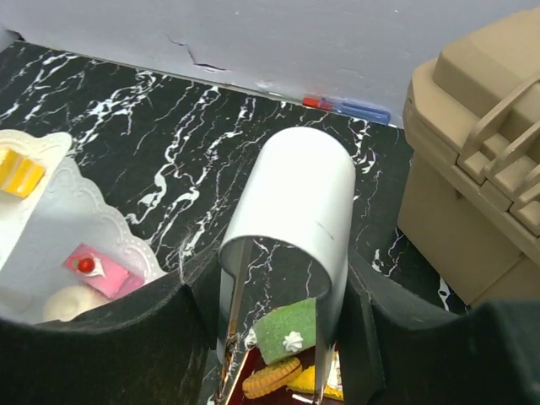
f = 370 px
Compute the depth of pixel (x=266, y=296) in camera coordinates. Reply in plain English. Estimated at 353 mm.
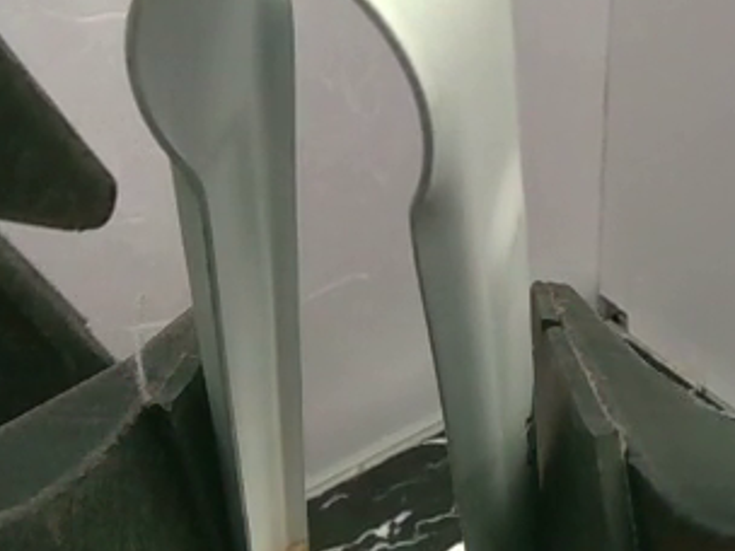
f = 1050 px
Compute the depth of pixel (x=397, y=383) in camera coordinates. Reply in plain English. Estimated at 775 mm.
